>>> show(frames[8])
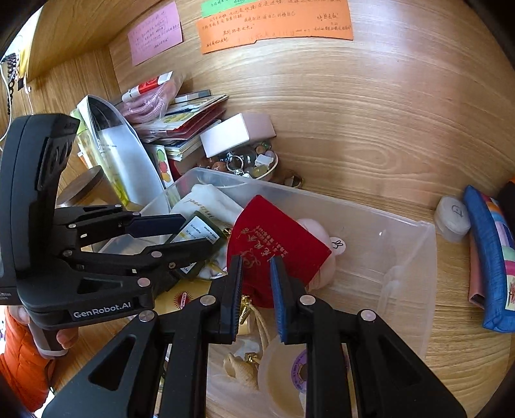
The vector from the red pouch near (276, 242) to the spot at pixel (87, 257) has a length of 5.0 inches.
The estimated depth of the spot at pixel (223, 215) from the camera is 7.5 inches.
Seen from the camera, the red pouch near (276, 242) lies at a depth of 5.5 inches.
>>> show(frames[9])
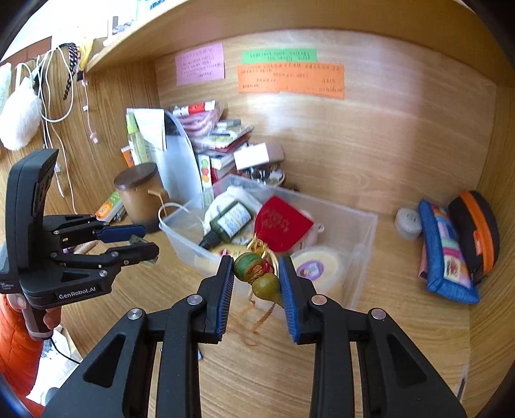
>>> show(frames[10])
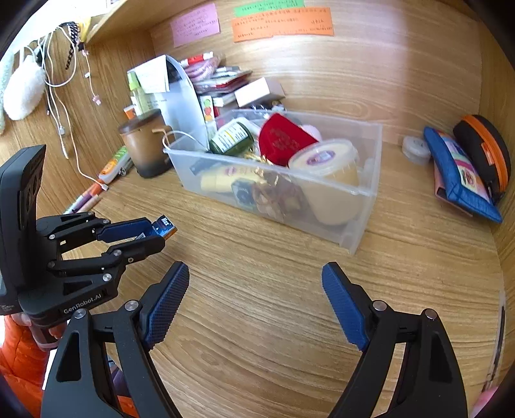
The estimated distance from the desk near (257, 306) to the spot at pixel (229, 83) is 14.1 inches.
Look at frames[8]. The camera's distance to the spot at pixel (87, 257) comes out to 3.4 inches.
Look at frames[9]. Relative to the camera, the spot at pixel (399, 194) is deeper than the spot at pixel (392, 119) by 2.5 inches.
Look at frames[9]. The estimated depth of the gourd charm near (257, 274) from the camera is 4.5 inches.
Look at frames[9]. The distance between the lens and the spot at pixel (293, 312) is 2.9 inches.
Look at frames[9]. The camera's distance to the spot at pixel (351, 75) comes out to 9.5 inches.
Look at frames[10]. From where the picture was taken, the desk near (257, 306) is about 6.2 inches away.
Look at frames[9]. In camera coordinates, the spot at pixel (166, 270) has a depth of 11.0 inches.
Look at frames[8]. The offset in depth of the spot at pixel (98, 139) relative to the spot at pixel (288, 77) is 1.8 inches.
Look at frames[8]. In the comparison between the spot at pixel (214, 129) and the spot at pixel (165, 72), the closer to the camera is the spot at pixel (214, 129).
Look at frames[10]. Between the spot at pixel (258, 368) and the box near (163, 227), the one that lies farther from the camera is the box near (163, 227).
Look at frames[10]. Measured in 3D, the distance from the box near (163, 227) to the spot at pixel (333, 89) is 14.7 inches.
